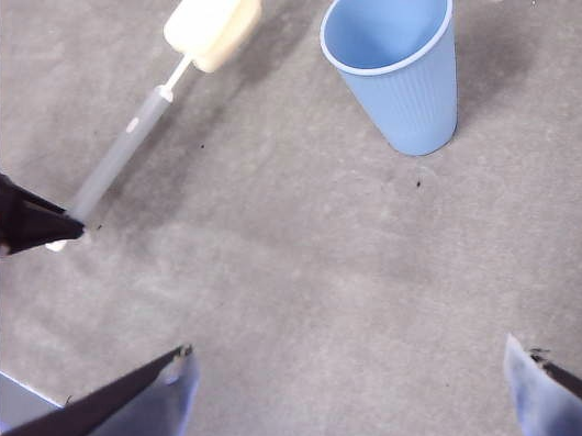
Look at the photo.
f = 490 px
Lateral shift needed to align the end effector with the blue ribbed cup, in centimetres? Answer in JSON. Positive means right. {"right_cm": 3}
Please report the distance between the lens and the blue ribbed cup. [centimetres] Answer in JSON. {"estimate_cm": 36}
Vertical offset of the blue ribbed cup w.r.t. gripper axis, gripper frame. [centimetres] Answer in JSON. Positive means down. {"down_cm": -9}
